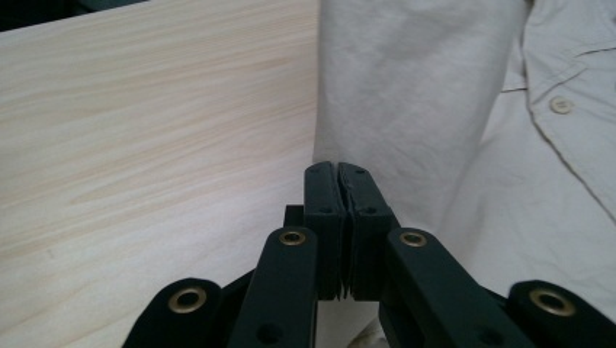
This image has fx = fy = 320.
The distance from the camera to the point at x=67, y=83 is 21.2 cm.
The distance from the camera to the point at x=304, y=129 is 18.4 cm.
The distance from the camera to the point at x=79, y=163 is 17.8 cm.
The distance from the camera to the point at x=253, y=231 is 15.4 cm.
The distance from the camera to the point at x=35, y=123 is 19.4 cm.
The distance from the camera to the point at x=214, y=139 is 18.4 cm.
